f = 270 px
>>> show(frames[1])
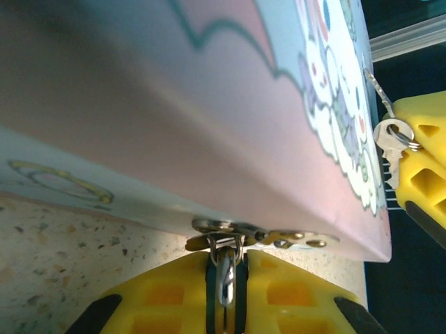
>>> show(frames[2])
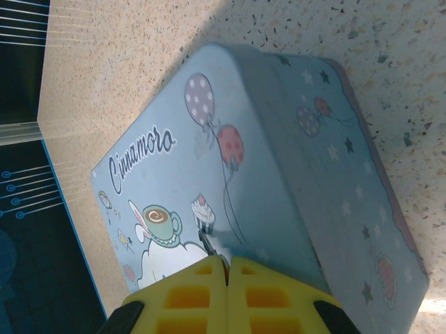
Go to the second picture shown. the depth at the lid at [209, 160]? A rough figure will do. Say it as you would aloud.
Nine centimetres

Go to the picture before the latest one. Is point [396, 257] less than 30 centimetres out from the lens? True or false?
False

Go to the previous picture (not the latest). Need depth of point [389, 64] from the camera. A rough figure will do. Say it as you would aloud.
Sixty-two centimetres

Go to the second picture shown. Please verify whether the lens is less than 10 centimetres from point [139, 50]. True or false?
False

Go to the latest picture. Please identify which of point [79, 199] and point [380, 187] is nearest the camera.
Point [380, 187]

